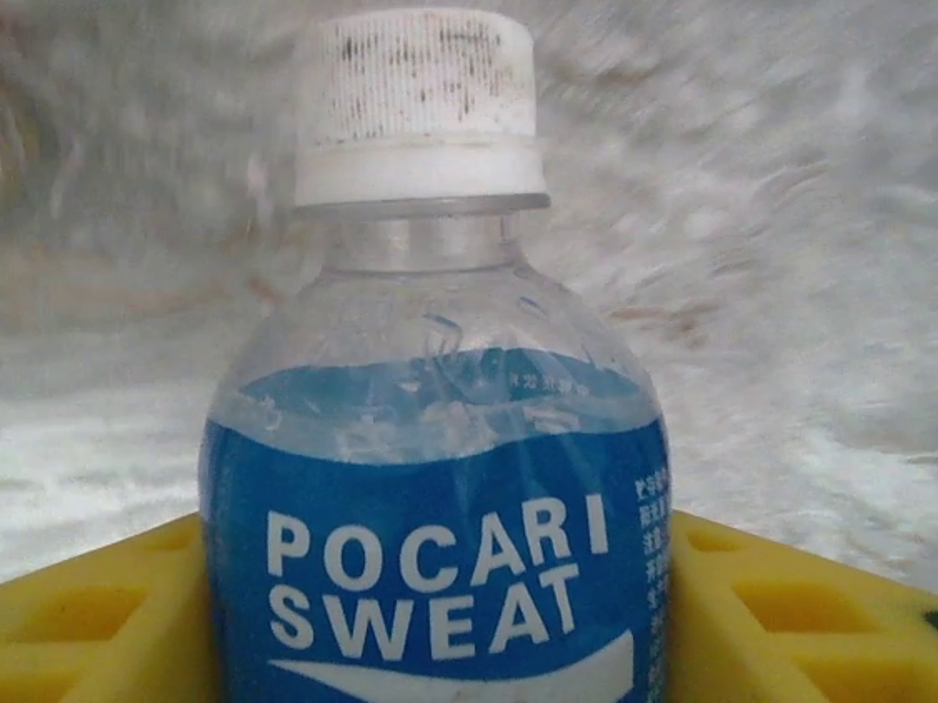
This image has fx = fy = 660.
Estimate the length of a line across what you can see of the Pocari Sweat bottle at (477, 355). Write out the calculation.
Physical span ~ 4.6 cm
Endpoints: (240, 355), (632, 355)
Span in pixels = 632 - 240 = 392 px
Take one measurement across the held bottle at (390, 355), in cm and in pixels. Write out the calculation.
Physical span ~ 4.6 cm
Endpoints: (240, 355), (632, 355)
Span in pixels = 632 - 240 = 392 px
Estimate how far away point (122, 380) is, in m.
0.167
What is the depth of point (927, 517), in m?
0.239
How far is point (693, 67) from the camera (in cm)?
20.2
